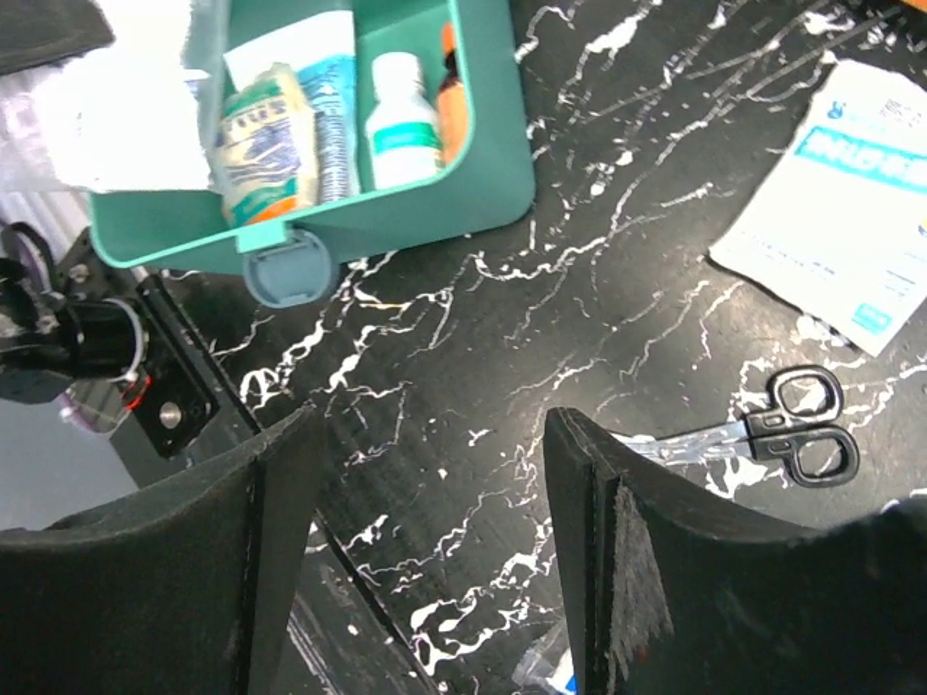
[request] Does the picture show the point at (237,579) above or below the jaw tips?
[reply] Below
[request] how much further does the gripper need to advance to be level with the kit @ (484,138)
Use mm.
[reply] Roughly 131 mm
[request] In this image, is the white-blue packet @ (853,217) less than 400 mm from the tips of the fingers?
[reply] Yes
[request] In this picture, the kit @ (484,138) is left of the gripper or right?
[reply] Right
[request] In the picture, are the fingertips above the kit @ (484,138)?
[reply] No
